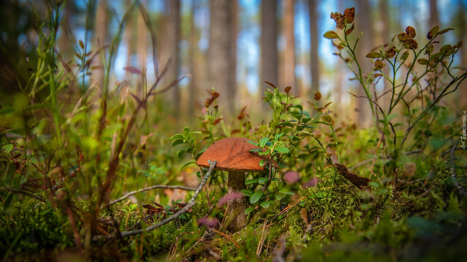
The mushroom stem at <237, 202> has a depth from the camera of 33.7 centimetres.
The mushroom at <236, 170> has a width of 8.9 centimetres.
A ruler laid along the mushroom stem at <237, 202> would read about 7.6 centimetres.
